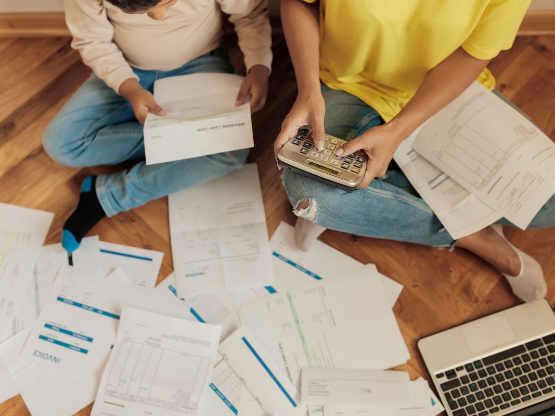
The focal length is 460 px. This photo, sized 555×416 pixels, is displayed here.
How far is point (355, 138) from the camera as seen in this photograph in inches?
31.9

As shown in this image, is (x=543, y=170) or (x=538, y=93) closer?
(x=543, y=170)

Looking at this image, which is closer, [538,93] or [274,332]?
[274,332]

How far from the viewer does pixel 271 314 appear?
0.96 metres

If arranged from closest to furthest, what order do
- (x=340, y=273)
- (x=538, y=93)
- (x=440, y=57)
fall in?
(x=440, y=57) < (x=340, y=273) < (x=538, y=93)

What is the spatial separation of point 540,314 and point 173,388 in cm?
76

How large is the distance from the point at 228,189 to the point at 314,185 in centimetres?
31

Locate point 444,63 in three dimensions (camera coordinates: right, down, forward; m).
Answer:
(0.30, -0.26, 0.81)

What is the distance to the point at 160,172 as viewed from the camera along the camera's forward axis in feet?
3.24

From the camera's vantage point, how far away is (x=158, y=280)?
39.3 inches

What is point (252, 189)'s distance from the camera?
1.08 m

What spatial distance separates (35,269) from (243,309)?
472 mm

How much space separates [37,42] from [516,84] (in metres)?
1.31

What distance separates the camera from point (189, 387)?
0.90 metres

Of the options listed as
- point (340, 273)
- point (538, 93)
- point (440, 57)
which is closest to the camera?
point (440, 57)

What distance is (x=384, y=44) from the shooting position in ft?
2.62

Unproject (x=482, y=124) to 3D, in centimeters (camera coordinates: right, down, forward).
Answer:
(40, -16, 90)

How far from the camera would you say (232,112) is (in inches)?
35.4

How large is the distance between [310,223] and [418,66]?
0.36 meters

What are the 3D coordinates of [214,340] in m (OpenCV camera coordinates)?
(-0.13, 0.27, 0.93)

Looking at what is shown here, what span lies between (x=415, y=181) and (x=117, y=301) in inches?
26.3

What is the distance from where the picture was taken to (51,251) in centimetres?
102

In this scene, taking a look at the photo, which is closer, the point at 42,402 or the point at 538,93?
the point at 42,402
